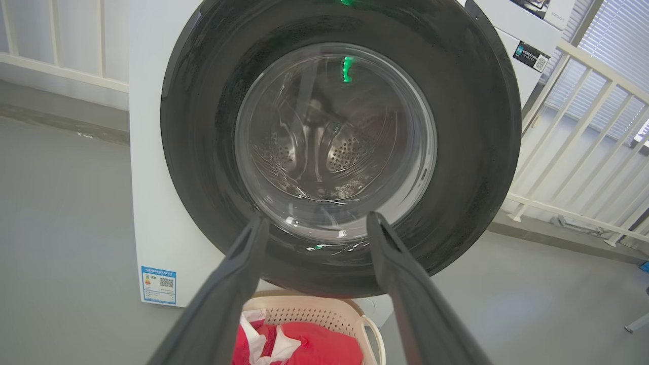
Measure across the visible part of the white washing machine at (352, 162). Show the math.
Actual size ≈ 52.1 cm
Edge pixels: (131, 162), (515, 162)
Size in pixels = 515 - 131 = 384 px
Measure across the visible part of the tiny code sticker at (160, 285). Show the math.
Actual size ≈ 6.5 cm
Edge pixels: (142, 285), (175, 285)
Size in pixels = 175 - 142 = 33 px
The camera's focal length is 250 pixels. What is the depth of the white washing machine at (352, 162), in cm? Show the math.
Distance from the camera = focal length * actual size / size in pixels = 250 * 52.1 / 384 = 33.9 cm
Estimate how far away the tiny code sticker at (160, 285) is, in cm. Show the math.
Distance from the camera = focal length * actual size / size in pixels = 250 * 6.5 / 33 = 49.2 cm
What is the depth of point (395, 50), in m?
0.303
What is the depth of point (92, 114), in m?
0.878
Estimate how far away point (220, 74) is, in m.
0.299
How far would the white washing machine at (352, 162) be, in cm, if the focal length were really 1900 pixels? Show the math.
Distance from the camera = focal length * actual size / size in pixels = 1900 * 52.1 / 384 = 257.8 cm
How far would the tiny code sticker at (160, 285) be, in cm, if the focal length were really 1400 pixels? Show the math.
Distance from the camera = focal length * actual size / size in pixels = 1400 * 6.5 / 33 = 275.8 cm
